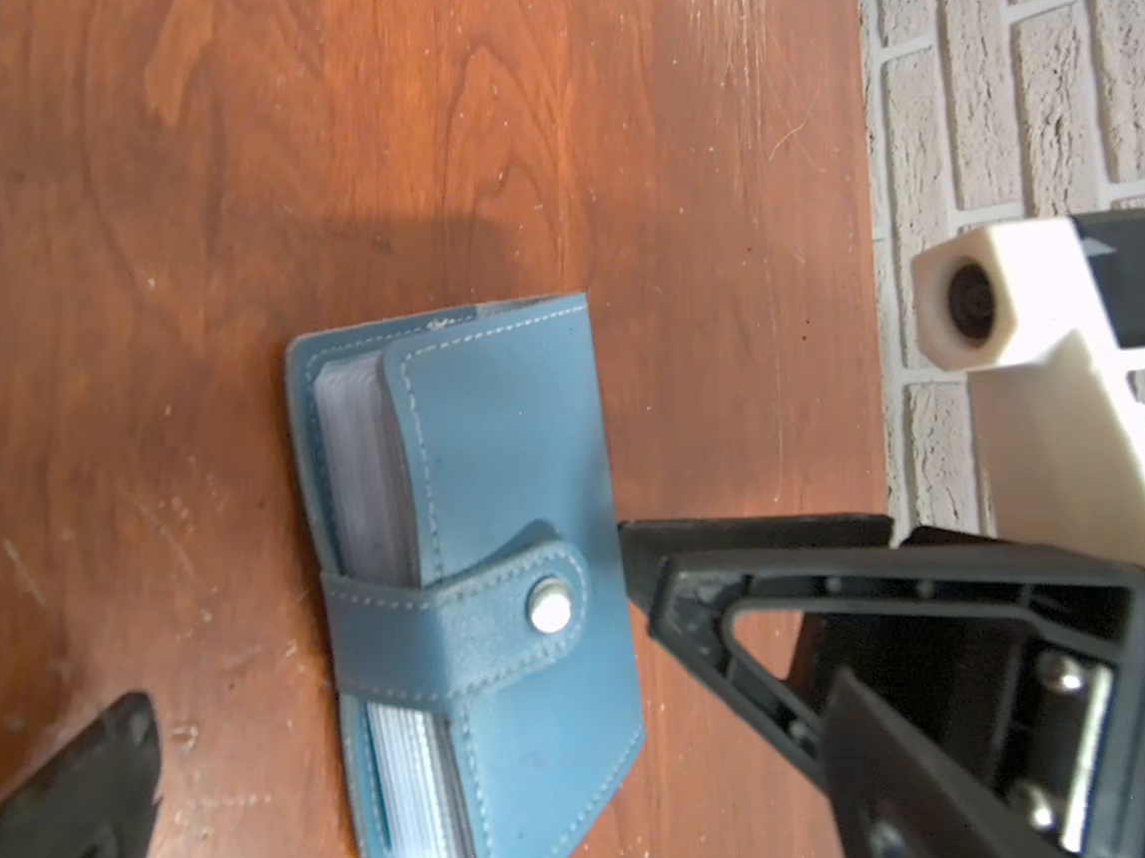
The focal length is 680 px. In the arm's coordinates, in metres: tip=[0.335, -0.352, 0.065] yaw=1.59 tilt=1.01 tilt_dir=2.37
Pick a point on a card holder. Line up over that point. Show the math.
Card holder: at (447, 650)
Spot straight below the gripper: (277, 659)
Gap right in the picture ≈ 0.012 m
Gap up in the picture ≈ 0.004 m
Picture right, in the arm's axes = (cos(yaw), sin(yaw)) = (cos(1.59), sin(1.59)) = (-0.019, 1.000)
Picture up, in the arm's axes = (-sin(yaw), cos(yaw)) = (-1.000, -0.019)
Move = gap right × picture right + gap up × picture up = 0.012 × (-0.019, 1.000) + 0.004 × (-1.000, -0.019) = (-0.004, 0.012) m
Target = tip + move = (0.335, -0.352) + (-0.004, 0.012) = (0.331, -0.340) m
Length of the move = √((-0.004)² + 0.012²) = 0.013 m
Already lined up (within 0.02 m)? 0.013 < 0.02, so yes
